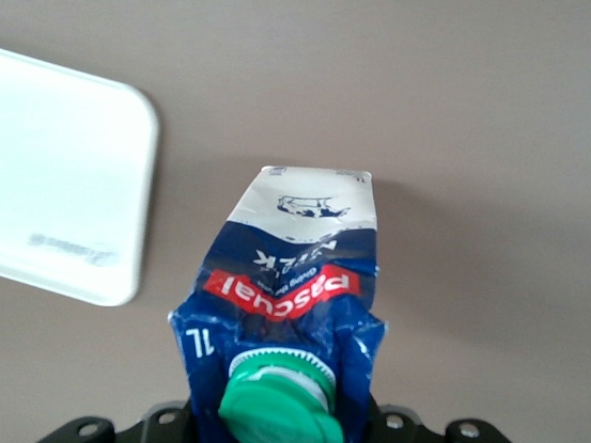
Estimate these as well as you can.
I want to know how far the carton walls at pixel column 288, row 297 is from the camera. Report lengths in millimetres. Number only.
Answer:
136
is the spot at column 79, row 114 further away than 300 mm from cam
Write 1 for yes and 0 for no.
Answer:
1
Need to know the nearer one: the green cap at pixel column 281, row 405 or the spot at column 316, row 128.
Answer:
green cap at pixel column 281, row 405
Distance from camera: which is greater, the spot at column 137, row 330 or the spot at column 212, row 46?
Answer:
spot at column 137, row 330
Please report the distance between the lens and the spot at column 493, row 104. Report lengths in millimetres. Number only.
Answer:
323
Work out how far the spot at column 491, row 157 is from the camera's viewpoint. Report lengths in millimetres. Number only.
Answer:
335
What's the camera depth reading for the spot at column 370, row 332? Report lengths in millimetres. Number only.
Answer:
115
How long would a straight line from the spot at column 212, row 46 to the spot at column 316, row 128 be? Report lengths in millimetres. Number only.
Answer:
108
